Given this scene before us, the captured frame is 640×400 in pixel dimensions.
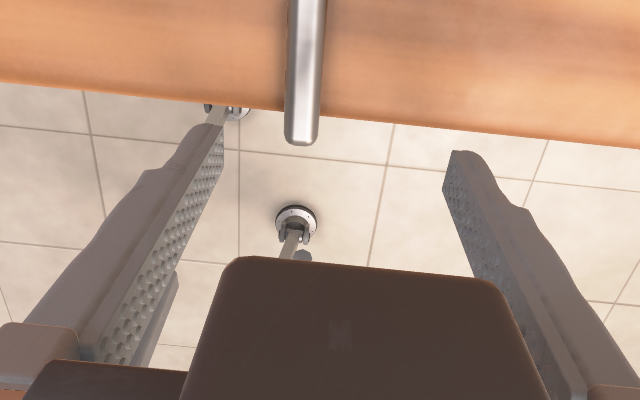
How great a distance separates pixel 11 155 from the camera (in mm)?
1024

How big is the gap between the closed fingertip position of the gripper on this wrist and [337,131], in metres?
0.805

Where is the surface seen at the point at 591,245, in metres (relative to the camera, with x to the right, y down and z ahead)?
(0.639, 0.107, 1.084)

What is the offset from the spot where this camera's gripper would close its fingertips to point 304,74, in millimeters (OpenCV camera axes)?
(-11, -31, 1)

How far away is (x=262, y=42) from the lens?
0.569ft

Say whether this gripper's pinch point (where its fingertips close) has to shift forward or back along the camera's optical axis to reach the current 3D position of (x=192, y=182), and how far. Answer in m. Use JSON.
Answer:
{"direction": "back", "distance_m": 0.039}

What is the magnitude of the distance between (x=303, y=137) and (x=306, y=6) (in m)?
0.048

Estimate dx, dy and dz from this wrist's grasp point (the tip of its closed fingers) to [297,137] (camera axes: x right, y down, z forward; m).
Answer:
(-0.015, -0.010, 0.014)

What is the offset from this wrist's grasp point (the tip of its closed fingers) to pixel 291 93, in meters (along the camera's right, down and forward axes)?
(-0.016, -0.025, 0.005)

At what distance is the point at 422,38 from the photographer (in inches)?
6.70

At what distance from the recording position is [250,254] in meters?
1.141

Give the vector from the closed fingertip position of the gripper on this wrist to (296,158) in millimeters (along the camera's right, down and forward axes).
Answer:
(-57, -75, 831)

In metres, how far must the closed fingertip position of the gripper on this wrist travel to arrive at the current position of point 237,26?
0.061

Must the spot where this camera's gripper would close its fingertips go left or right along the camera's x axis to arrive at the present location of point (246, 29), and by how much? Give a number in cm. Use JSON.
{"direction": "left", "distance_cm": 3.3}

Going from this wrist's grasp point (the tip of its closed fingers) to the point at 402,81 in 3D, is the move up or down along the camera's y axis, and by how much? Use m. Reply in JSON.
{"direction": "up", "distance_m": 0.031}

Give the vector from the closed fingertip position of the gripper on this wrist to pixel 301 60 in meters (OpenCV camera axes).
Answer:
(-0.012, -0.035, -0.002)

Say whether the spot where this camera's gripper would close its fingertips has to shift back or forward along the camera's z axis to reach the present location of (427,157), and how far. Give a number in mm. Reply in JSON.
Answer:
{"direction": "forward", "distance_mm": 817}

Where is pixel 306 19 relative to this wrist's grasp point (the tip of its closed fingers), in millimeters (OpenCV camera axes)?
(-10, -47, -9)
